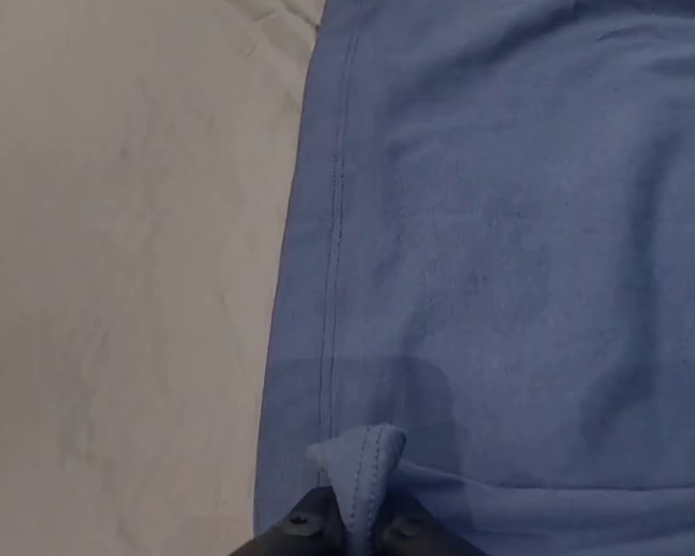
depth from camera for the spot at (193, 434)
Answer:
~5.2 inches.
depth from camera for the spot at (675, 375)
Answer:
~4.5 inches.
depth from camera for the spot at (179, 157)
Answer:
~7.5 inches.
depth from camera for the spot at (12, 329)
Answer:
~6.3 inches.
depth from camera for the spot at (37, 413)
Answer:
~5.6 inches.
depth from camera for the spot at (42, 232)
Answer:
~7.3 inches.
